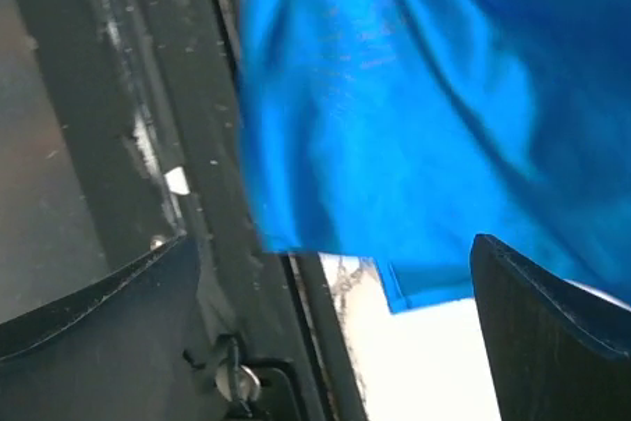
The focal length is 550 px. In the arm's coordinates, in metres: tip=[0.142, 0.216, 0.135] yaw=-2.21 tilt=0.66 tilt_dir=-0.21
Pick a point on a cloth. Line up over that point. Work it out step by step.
Cloth: at (510, 39)
Going straight down, the gripper lands at: (418, 151)
Gap right in the picture ≈ 0.040 m
Gap up in the picture ≈ 0.052 m
Picture right, in the arm's axes = (cos(yaw), sin(yaw)) = (cos(-2.21), sin(-2.21)) = (-0.597, -0.803)
Picture up, in the arm's axes = (-sin(yaw), cos(yaw)) = (0.803, -0.597)
Move = gap right × picture right + gap up × picture up = 0.040 × (-0.597, -0.803) + 0.052 × (0.803, -0.597) = (0.018, -0.063) m
Goal = tip + move = (0.142, 0.216) + (0.018, -0.063) = (0.160, 0.153) m
Distance to move = √(0.018² + (-0.063)²) = 0.066 m
Lined up before the move (within 0.02 m)? 0.066 ≥ 0.02, so no
